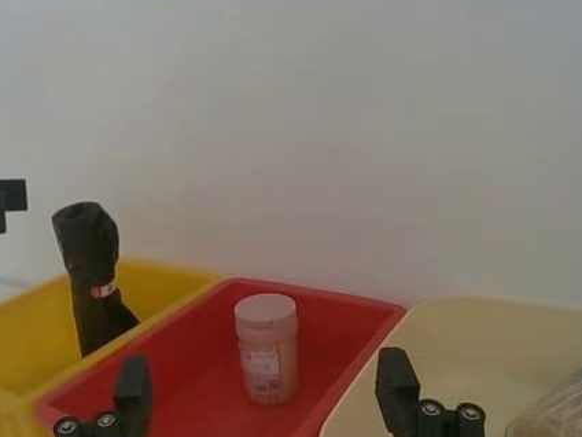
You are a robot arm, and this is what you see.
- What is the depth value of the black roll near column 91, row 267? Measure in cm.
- 45.3 centimeters
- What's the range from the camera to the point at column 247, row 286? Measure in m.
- 0.516 meters
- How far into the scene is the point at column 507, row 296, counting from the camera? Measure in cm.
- 44.2 centimeters
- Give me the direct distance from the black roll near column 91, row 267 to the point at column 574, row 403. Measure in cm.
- 37.7 centimeters
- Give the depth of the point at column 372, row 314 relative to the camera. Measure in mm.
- 458 millimeters
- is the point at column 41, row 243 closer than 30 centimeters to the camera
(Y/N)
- N
